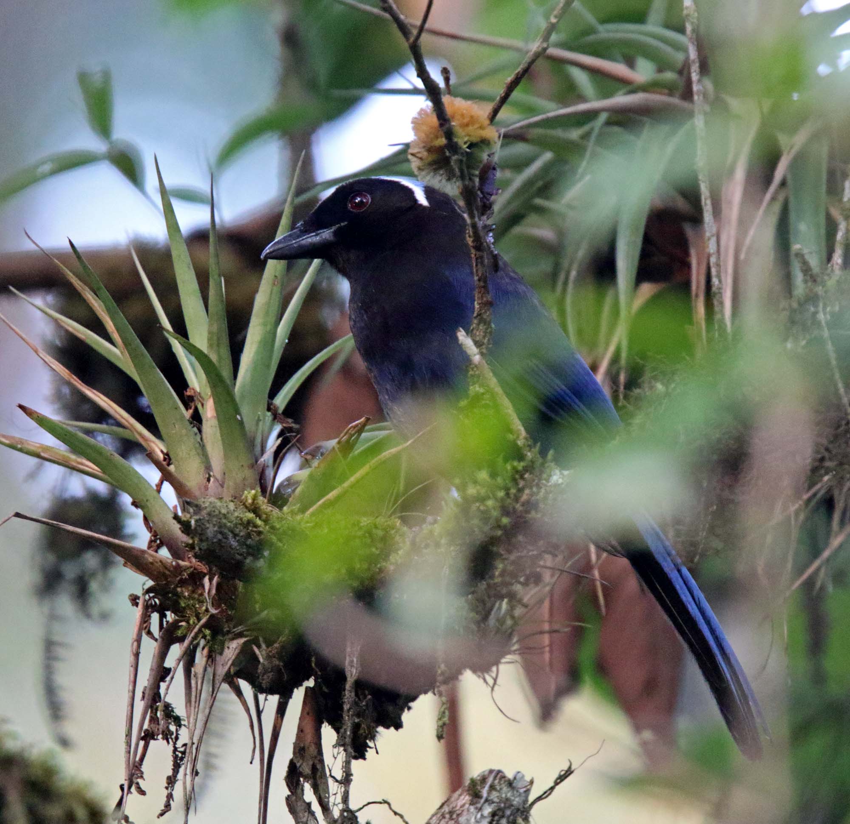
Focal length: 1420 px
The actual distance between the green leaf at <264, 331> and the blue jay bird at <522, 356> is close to ten centimetres.
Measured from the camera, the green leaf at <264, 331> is fifty-two centimetres away.
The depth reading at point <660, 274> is sixty-eight centimetres.
